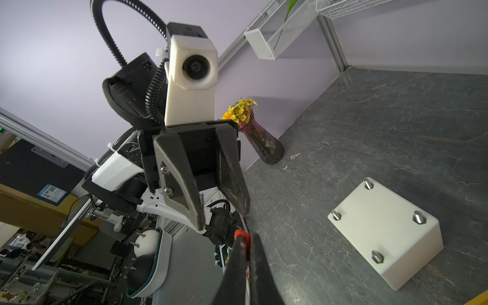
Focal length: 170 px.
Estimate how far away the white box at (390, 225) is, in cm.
24.8
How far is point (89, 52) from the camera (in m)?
0.528
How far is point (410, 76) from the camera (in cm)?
51.8
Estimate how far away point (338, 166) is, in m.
0.501
